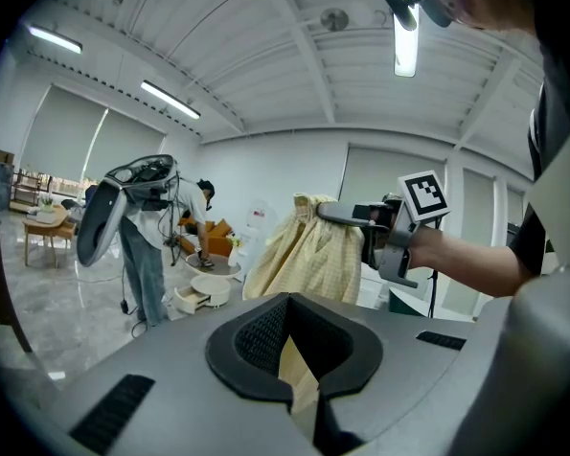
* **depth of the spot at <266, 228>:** 2.38m
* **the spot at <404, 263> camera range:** 0.17m
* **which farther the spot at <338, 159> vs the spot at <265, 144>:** the spot at <265, 144>
